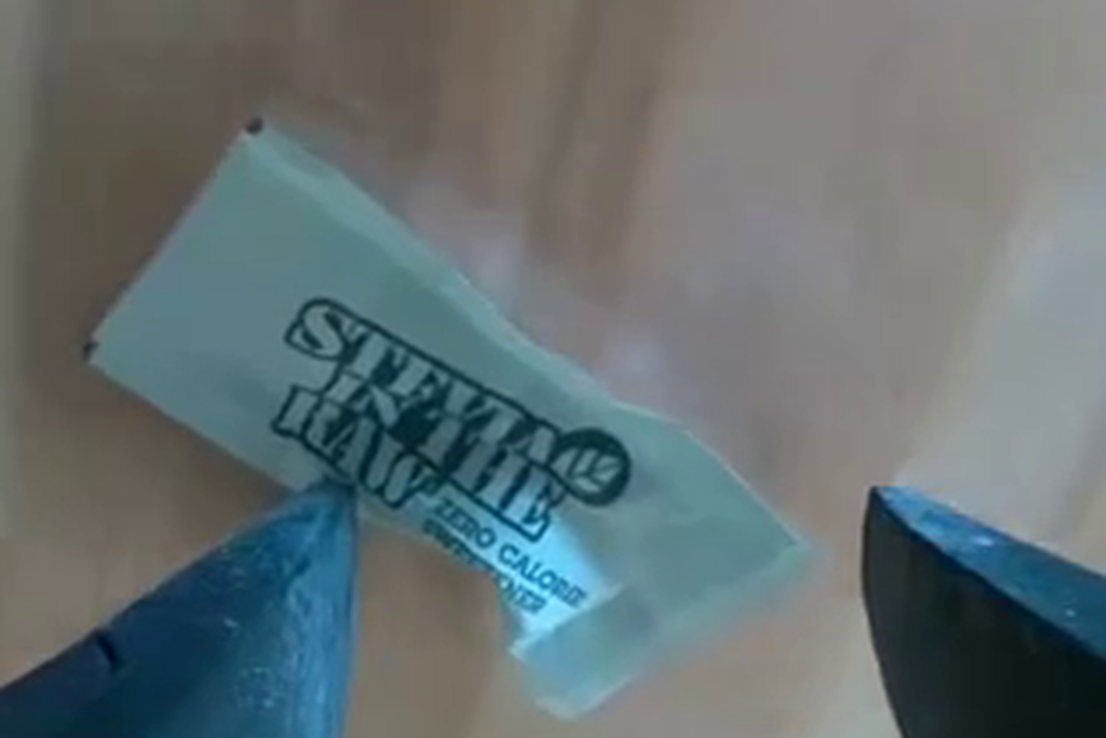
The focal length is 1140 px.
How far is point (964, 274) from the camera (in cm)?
10.9
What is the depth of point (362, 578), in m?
0.117
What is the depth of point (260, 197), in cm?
10.1
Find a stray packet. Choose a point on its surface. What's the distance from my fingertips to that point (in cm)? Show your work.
Where the fingertips would meet: at (625, 534), depth ≈ 10.9 cm
Stray packet: at (299, 330), depth ≈ 10.5 cm
Forward = object depth − fingertip depth = 10.5 − 10.9 = -0.4 cm
Right of the fingertips ≈ -3.0 cm
Down from the fingertips ≈ -1.9 cm
Straight-line distance = √(forward² + right² + down²) = √((-0.4)² + (-3.0)² + (-1.9)²) = 3.6 cm
